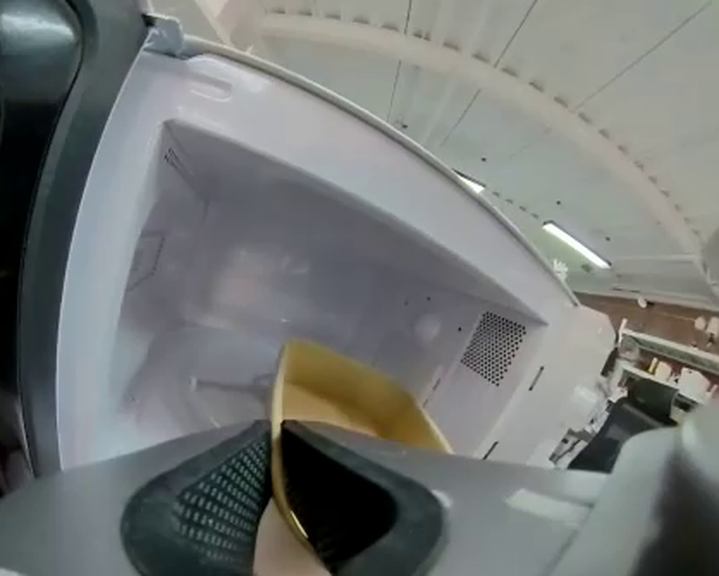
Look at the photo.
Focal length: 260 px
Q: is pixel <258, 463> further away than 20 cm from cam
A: No.
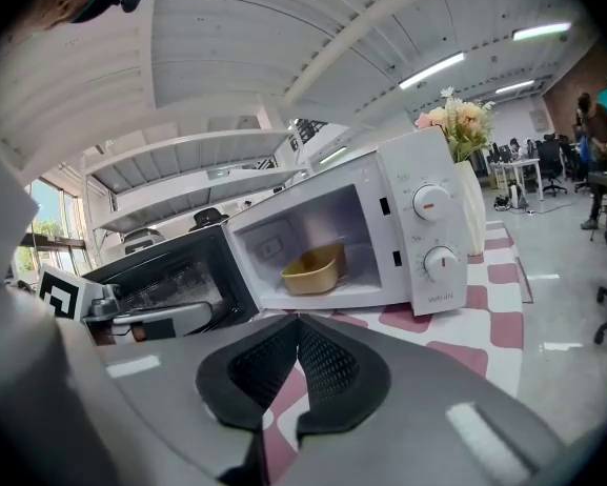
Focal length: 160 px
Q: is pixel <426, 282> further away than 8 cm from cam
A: Yes.
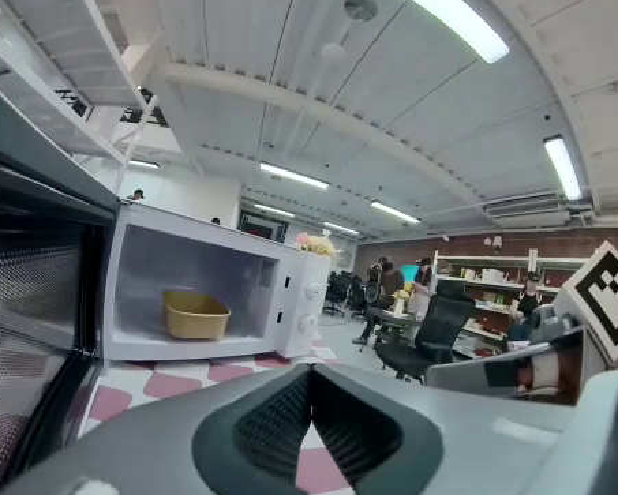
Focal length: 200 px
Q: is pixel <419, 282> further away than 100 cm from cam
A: Yes.
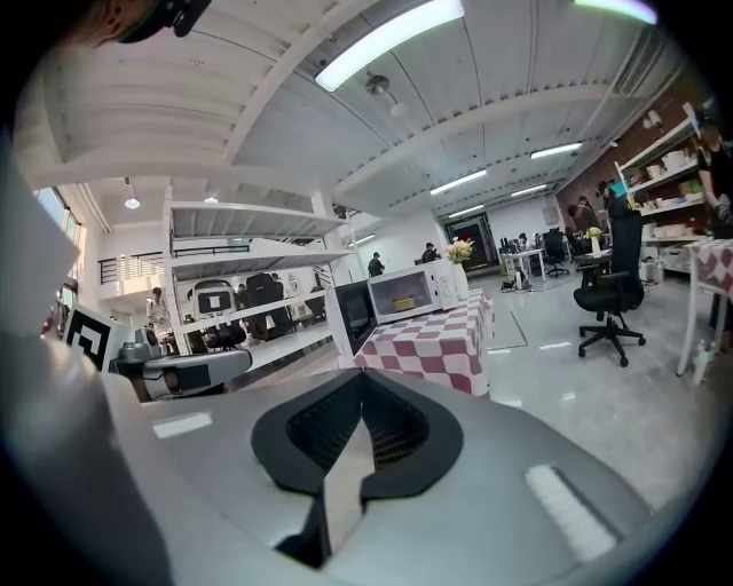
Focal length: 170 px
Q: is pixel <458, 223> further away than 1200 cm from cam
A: No.
